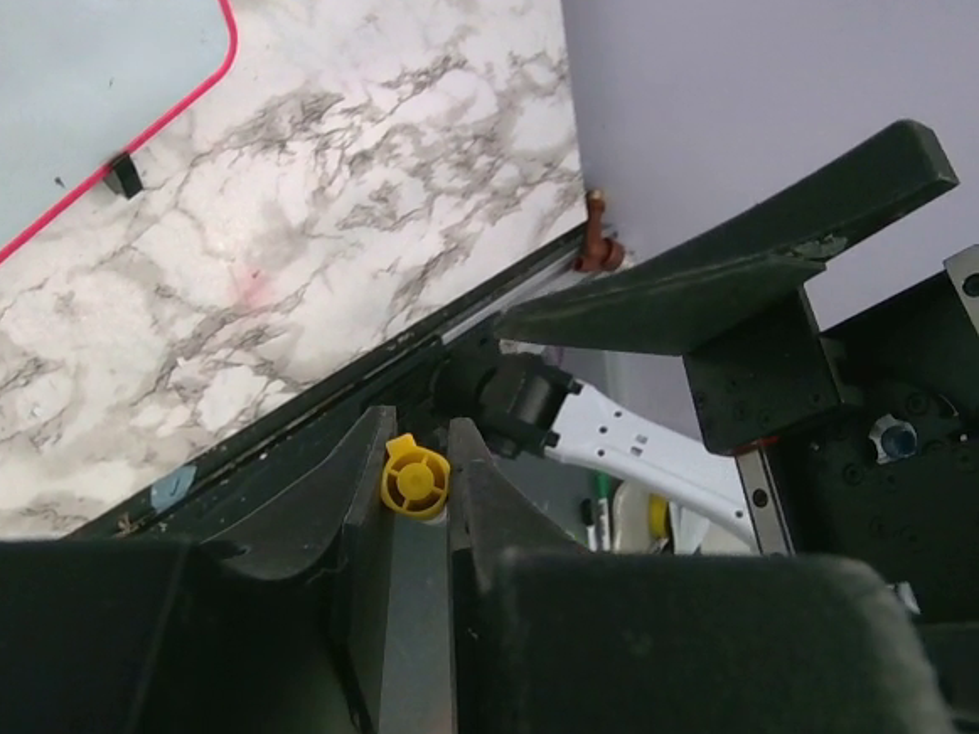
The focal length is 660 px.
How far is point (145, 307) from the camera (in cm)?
44.2
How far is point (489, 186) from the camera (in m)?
0.652
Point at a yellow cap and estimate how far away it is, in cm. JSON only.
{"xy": [415, 482], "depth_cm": 11.6}
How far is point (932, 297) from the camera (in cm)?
18.0
